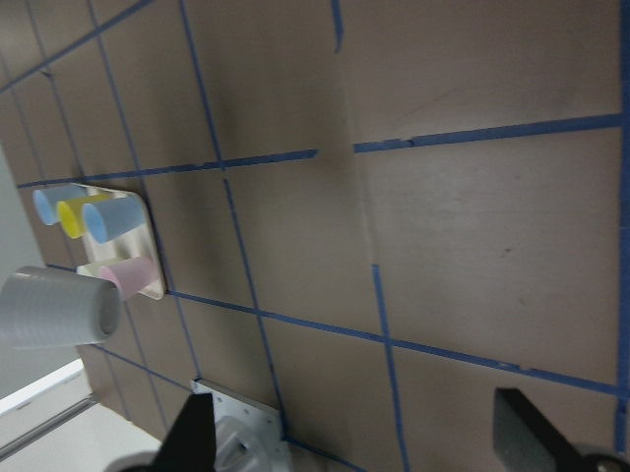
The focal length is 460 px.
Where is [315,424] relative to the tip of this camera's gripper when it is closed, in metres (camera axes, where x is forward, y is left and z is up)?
(0.567, 0.014, -0.242)

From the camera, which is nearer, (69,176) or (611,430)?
(611,430)

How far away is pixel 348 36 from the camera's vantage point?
454mm

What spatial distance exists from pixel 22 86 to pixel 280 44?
2.641ft

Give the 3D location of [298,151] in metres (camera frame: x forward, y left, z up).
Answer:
(0.550, 0.022, 0.101)

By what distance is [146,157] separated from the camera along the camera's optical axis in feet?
2.55

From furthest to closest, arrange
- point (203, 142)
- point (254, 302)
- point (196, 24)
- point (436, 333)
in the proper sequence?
1. point (254, 302)
2. point (203, 142)
3. point (196, 24)
4. point (436, 333)

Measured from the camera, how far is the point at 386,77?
44.4 cm

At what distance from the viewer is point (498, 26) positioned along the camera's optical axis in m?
0.37

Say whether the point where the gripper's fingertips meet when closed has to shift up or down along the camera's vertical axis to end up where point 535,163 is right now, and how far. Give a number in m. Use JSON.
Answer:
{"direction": "up", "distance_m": 0.119}

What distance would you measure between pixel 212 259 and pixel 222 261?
0.03 meters

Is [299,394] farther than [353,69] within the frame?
Yes

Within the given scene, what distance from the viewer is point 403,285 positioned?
51.9cm

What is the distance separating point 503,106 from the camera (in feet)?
1.26

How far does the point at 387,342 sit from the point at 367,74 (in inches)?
12.41

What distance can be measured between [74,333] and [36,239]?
1.05m

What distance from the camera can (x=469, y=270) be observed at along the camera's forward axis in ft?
1.51

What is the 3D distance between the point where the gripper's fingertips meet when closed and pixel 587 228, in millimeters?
308

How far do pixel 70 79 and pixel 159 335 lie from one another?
1.786ft

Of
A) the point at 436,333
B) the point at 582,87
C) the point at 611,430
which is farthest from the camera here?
the point at 436,333

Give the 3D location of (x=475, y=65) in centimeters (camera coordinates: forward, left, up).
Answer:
(38.8, -13.5, 14.5)

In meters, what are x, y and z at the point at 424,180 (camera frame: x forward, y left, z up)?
(0.456, -0.107, 0.055)

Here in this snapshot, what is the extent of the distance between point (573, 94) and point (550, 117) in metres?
0.02

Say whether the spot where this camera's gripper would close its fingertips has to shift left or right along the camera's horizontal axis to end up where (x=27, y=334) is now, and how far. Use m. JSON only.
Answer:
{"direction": "left", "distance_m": 0.281}

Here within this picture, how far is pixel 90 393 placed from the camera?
147.8 centimetres

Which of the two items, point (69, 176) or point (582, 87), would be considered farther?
point (69, 176)

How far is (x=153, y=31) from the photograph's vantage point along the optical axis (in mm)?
650
